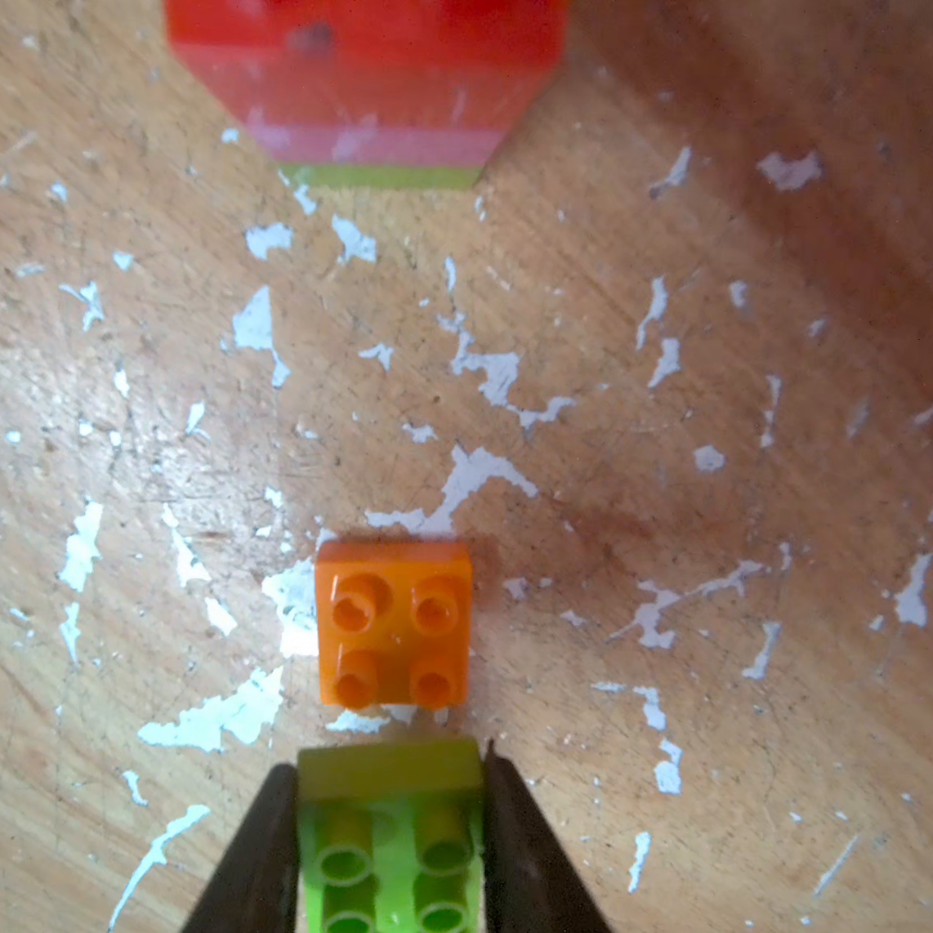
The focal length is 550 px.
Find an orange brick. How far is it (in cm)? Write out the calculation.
Pixel: (395, 594)
Endpoints: (393, 543), (393, 703)
Apparent span = 703 - 543 = 160 px
True span ~ 3.1 cm
Depth = focal length * true span / apparent span = 550 * 3.1 / 160 = 10.7 cm
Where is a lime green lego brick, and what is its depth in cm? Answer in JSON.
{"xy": [389, 801], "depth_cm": 8.5}
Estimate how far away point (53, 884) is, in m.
0.147
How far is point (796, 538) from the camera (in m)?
0.118
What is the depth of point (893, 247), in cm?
10.2
